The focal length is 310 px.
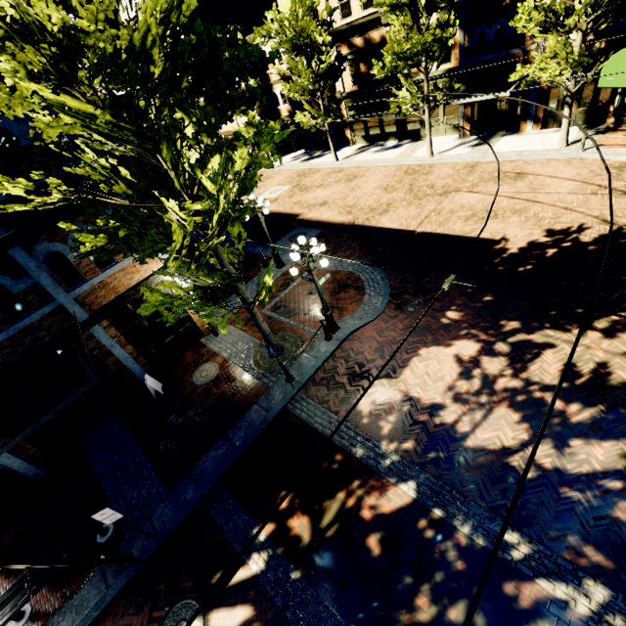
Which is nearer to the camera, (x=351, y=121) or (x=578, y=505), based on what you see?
(x=578, y=505)

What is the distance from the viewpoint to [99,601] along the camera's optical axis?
6.77 metres

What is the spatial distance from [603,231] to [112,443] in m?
18.0

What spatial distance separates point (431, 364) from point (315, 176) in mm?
20423

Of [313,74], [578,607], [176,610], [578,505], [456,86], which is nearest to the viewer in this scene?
[578,607]

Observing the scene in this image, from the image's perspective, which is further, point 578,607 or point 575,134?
point 575,134

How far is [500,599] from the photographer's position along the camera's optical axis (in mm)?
5203

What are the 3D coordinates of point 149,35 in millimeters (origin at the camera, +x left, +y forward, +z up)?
(2400, 4586, 4063)

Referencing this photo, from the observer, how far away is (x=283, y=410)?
9.23 meters

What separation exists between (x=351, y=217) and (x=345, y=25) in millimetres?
15214

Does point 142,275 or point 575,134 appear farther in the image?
point 575,134

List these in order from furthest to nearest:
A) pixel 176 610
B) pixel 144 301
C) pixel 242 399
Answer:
pixel 144 301, pixel 242 399, pixel 176 610

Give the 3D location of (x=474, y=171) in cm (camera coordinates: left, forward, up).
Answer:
(-896, 1733, 782)

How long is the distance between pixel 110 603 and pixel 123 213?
28.2 ft

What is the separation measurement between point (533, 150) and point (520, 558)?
1919 centimetres

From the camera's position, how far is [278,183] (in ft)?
86.8

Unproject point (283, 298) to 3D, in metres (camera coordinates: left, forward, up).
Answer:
(1.27, 13.32, 0.60)

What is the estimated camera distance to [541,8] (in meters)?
12.8

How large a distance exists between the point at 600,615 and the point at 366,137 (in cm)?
2929

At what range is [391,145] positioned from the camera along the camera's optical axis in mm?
24719

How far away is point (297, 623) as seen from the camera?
18.7 ft

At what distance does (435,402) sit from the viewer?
8.05 meters

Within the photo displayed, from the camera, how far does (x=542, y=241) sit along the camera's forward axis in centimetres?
1152
